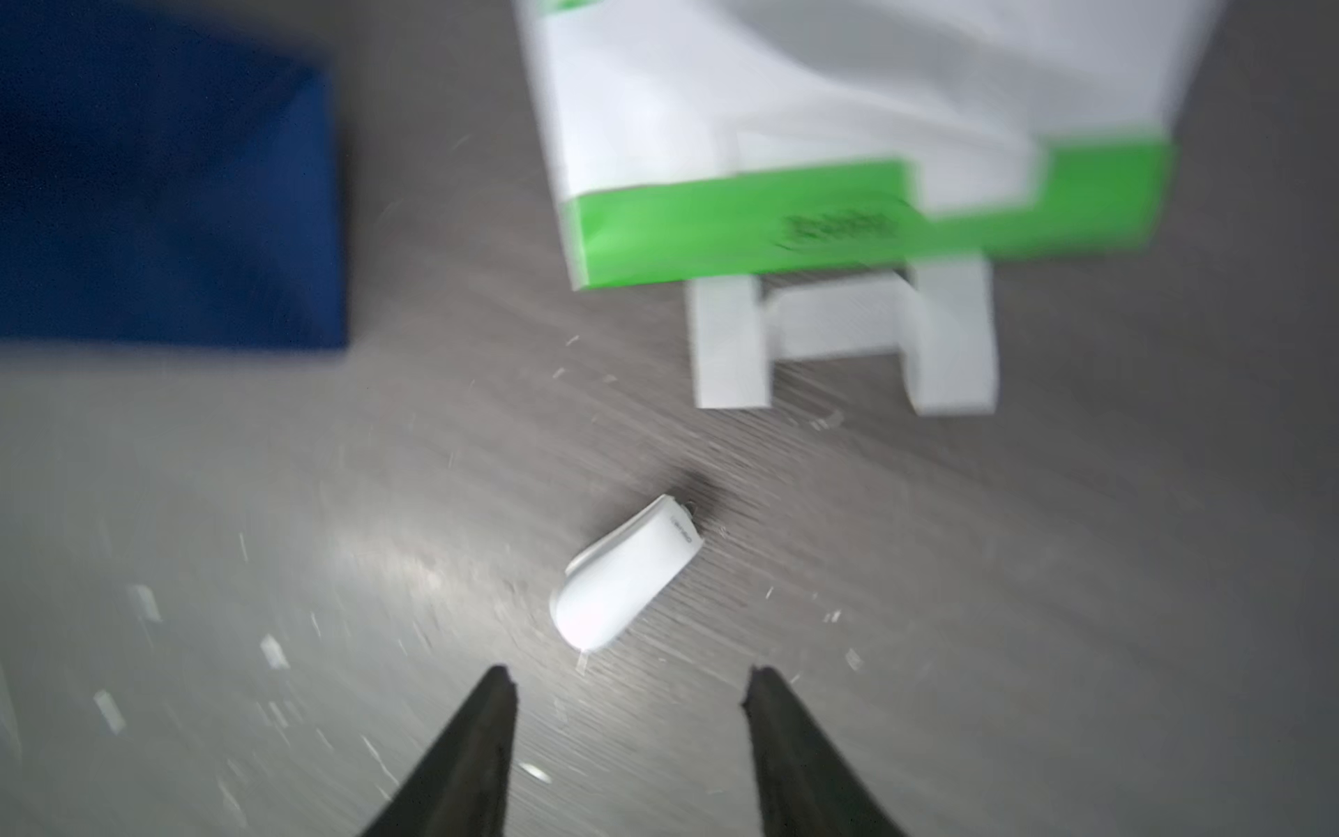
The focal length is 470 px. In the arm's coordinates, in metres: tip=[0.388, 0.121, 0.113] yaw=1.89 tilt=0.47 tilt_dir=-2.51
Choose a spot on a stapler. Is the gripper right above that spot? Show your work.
Stapler: pixel (626, 572)
Going straight down, the gripper lands at: (680, 574)
Offset right in the picture ≈ -0.019 m
Offset up in the picture ≈ 0.001 m
Picture right, in the arm's axes = (cos(yaw), sin(yaw)) = (cos(1.89), sin(1.89)) = (-0.314, 0.949)
Picture up, in the arm's axes = (-sin(yaw), cos(yaw)) = (-0.949, -0.314)
Move = offset right × picture right + offset up × picture up = -0.019 × (-0.314, 0.949) + 0.001 × (-0.949, -0.314) = (0.005, -0.018) m
Target = tip + move = (0.388, 0.121) + (0.005, -0.018) = (0.393, 0.103) m
Distance to move = √(0.005² + (-0.018)²) = 0.019 m
Lined up (within 0.02 m)? 0.019 < 0.02, so yes
